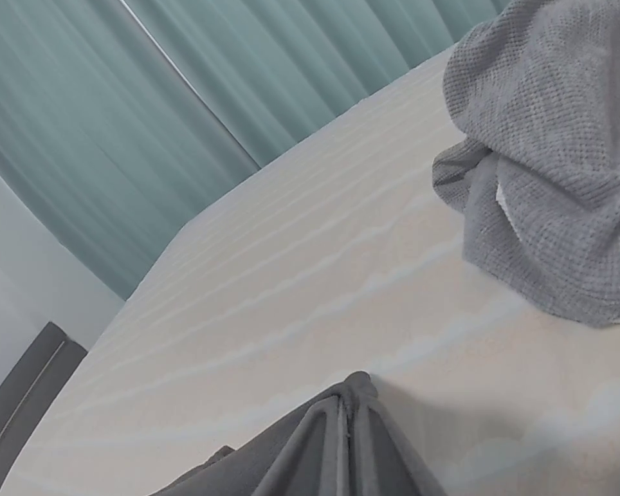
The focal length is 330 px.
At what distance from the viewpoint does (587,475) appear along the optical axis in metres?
0.086

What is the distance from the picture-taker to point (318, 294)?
301mm

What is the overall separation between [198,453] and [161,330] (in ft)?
1.057

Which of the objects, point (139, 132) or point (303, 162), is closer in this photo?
point (303, 162)

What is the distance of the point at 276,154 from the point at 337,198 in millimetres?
1067

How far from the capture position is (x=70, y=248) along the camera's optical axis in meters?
2.159

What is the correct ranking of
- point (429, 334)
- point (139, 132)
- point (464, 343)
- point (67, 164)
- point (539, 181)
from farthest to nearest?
point (67, 164), point (139, 132), point (429, 334), point (464, 343), point (539, 181)

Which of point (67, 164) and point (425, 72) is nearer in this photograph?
point (425, 72)

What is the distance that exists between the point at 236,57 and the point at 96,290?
2.044 metres

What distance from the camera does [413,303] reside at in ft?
0.713

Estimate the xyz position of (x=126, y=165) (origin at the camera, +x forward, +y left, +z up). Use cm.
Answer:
(162.1, 97.7, 42.2)

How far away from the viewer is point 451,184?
0.261m

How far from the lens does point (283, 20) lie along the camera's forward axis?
3.629 ft

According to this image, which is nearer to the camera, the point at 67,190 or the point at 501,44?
the point at 501,44

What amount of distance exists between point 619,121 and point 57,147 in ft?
7.564

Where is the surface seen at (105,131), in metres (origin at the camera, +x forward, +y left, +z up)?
(1.524, 1.065, 0.583)

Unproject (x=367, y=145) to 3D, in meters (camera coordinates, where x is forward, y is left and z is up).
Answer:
(0.536, -0.095, 0.172)

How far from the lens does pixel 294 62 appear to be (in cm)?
119.4

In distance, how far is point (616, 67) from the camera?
121 mm

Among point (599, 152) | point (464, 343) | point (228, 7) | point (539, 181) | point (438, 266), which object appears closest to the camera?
point (599, 152)

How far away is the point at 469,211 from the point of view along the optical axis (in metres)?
0.193

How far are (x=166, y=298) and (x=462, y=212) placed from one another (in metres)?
0.588

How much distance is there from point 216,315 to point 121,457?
0.664 feet
